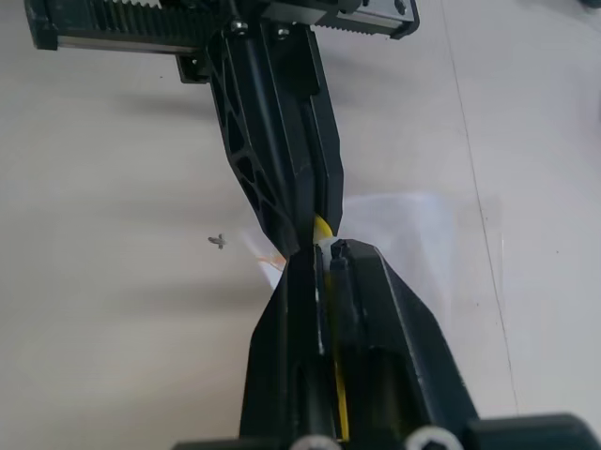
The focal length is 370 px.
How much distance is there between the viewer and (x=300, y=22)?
4.52 inches

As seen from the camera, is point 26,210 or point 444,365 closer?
point 444,365

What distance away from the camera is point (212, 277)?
17.7 centimetres

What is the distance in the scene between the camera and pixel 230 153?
10.7 centimetres

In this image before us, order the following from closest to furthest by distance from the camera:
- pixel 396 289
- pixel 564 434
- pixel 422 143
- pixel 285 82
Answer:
pixel 564 434, pixel 396 289, pixel 285 82, pixel 422 143

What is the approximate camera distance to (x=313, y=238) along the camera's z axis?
10.3cm

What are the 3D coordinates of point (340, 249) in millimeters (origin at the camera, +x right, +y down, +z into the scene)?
(11, 6, 95)

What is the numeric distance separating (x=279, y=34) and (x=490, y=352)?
0.248m

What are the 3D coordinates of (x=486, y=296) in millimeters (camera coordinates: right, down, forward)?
(136, 51, 262)

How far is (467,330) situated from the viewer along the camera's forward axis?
0.247 metres

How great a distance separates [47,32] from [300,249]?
0.083 m

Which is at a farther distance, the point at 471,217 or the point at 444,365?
the point at 471,217

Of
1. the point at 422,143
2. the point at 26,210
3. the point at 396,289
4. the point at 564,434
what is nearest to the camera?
the point at 564,434

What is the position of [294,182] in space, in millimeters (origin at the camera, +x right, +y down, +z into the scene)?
(0, -11, 98)

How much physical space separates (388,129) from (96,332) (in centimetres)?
20.3

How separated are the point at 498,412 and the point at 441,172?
16.7 cm

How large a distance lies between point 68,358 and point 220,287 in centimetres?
6.7

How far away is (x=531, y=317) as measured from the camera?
28.2 cm

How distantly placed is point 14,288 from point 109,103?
87 millimetres

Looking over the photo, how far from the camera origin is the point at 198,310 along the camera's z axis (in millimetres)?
171

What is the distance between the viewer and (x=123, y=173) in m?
0.166

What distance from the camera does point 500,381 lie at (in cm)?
25.3

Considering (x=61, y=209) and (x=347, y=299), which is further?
(x=61, y=209)
